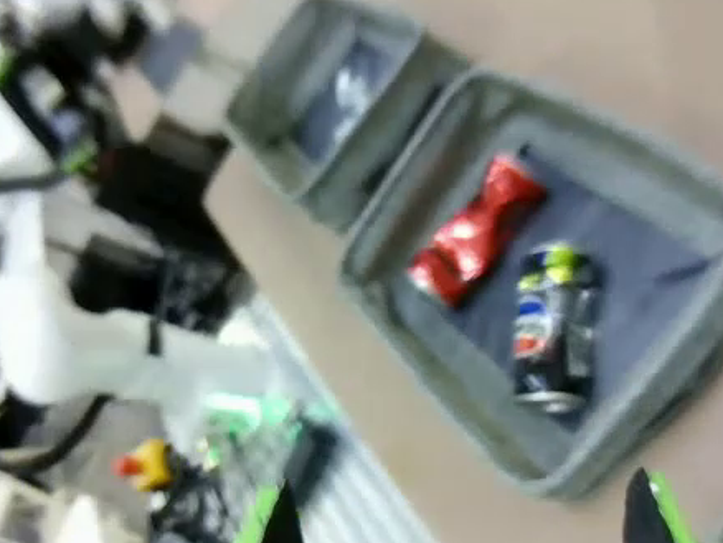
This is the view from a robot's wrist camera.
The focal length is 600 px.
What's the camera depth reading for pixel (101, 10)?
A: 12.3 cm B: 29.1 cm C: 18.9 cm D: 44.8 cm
D
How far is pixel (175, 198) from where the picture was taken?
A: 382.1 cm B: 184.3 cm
B
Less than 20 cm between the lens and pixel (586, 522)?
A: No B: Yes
A
